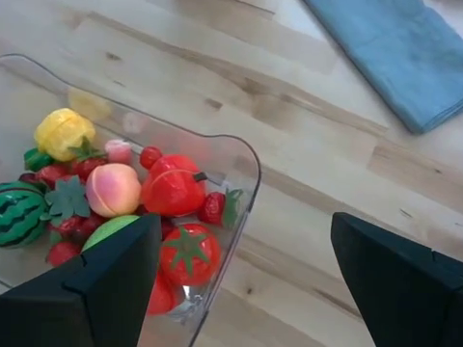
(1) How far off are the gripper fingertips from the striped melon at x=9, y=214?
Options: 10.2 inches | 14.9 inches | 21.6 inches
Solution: 10.2 inches
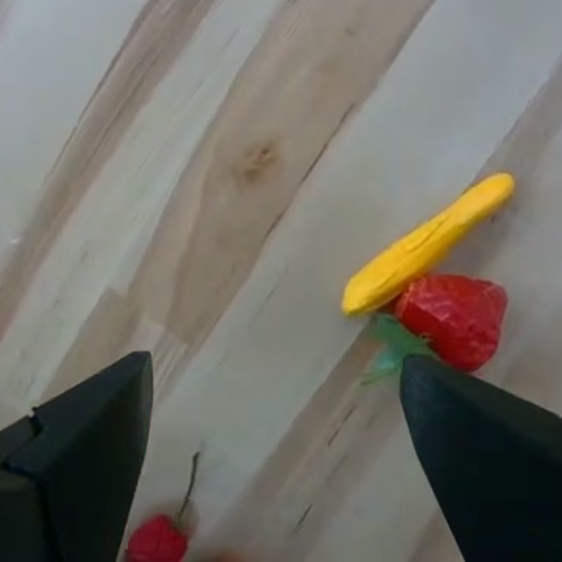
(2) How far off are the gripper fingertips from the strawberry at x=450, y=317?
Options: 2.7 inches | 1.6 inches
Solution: 2.7 inches
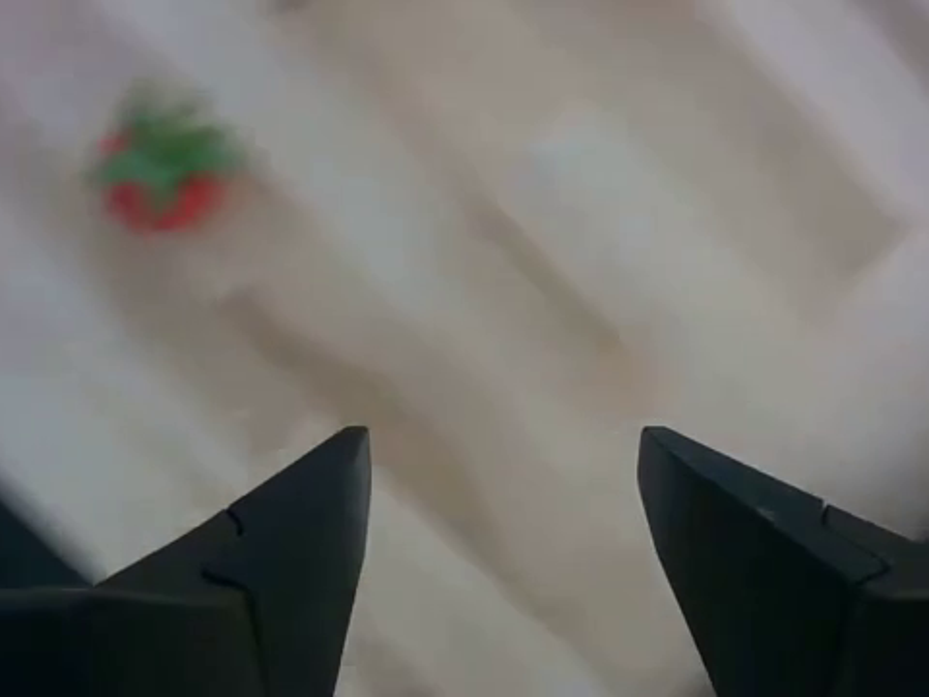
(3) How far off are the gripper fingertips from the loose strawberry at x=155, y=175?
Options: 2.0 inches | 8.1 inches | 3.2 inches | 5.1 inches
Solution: 5.1 inches
